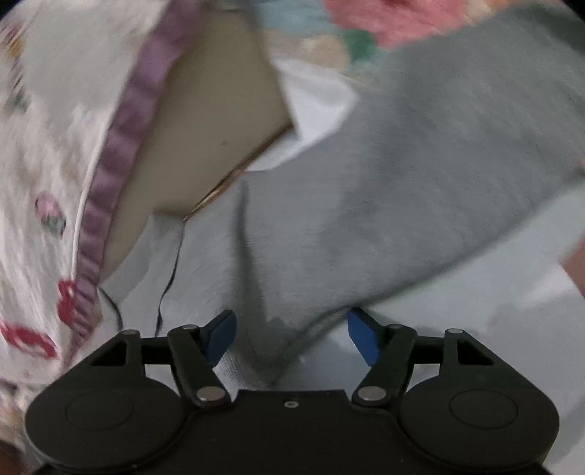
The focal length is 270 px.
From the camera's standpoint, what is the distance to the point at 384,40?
0.705ft

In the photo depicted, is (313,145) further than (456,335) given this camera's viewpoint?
Yes

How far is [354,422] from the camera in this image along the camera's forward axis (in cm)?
4.9

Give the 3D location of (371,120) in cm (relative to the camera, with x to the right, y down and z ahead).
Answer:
(6.1, -10.2, 18.1)

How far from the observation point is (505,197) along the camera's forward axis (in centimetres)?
12.8

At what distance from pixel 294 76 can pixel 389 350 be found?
10.95 inches

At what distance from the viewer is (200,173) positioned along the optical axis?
33.9 cm

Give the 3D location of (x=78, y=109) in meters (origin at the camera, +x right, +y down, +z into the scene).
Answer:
(-0.252, -0.175, 0.217)

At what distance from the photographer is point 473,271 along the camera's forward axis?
129 mm

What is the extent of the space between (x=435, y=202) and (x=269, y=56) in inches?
9.22

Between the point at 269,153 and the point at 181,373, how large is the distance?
12.00 inches

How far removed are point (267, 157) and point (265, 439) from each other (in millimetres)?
323

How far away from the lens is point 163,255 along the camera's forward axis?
1.137ft

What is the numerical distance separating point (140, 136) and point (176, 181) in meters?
0.086

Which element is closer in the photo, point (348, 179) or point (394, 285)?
point (394, 285)

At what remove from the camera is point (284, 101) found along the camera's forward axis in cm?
29.9

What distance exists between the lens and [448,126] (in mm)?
154

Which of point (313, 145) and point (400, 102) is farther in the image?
point (313, 145)

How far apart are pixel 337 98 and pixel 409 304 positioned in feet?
0.692

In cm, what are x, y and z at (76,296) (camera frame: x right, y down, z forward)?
(-42.4, 8.0, 42.0)

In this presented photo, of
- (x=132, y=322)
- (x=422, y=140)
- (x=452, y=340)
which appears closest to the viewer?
(x=452, y=340)

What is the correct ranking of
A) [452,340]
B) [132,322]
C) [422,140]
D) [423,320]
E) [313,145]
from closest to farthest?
[452,340] → [423,320] → [422,140] → [313,145] → [132,322]

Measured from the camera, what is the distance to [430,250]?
14.7cm
